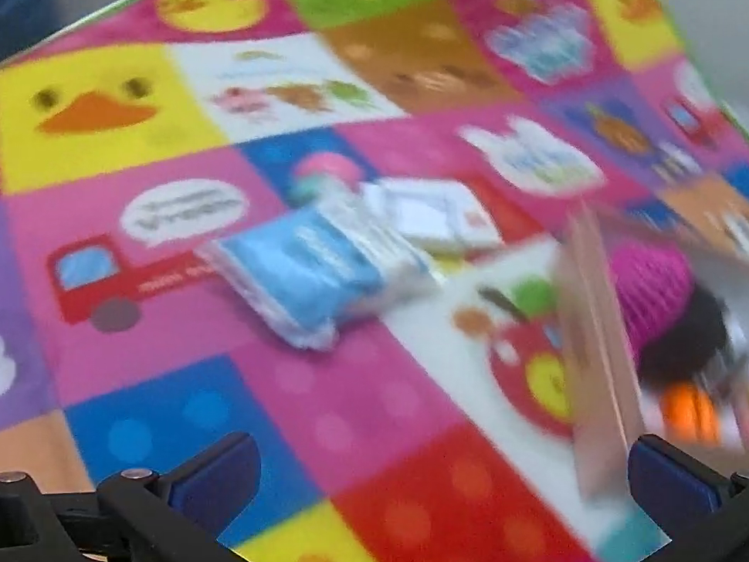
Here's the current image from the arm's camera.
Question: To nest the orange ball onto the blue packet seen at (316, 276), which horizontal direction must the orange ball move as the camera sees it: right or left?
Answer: left

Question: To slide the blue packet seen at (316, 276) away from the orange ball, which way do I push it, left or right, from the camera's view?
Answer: left

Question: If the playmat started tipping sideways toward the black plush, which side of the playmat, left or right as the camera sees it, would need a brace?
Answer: right

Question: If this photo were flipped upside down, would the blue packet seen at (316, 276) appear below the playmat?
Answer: yes

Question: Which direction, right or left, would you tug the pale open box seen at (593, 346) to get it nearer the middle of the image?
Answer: left

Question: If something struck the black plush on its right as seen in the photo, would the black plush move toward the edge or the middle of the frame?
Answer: the middle

